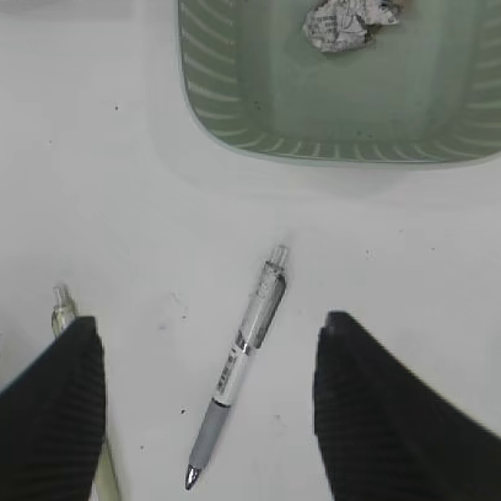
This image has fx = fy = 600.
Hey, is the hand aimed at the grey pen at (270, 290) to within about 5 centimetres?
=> No
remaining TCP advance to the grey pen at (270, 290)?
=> 7.2 inches
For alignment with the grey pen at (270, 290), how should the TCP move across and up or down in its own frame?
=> Right: 1.5 inches, down: 4.3 inches
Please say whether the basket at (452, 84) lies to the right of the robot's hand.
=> Yes
